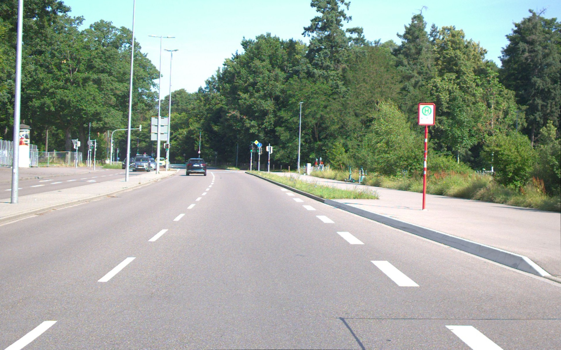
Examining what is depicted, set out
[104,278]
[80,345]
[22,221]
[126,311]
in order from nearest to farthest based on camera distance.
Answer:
[80,345] < [126,311] < [104,278] < [22,221]

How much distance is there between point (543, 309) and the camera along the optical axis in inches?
420

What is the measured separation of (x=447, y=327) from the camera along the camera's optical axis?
9.39 metres

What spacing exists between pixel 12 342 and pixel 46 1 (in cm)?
5254

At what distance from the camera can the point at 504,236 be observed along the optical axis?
63.0ft

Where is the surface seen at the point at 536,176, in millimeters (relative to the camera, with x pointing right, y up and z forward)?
(10470, -182, 40719)

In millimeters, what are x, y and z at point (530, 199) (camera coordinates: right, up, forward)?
(9090, -986, 36139)

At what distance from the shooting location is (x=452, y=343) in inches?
336

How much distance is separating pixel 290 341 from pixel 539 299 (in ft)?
13.3

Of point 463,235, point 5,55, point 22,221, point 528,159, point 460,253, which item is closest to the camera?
point 460,253

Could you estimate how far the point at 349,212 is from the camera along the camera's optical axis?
94.5ft

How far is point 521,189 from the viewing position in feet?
133

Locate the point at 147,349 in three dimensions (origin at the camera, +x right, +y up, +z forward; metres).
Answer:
(-1.06, -1.44, 8.11)

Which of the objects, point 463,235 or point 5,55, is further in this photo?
point 5,55

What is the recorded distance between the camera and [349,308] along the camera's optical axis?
34.4 ft

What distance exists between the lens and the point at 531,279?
44.1 ft

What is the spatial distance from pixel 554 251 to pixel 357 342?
8.44 m

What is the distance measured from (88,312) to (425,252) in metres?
8.32

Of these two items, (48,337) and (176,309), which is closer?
(48,337)

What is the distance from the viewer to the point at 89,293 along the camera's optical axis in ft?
37.0

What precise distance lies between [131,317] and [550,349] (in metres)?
3.89

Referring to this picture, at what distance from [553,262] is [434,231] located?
5949 mm
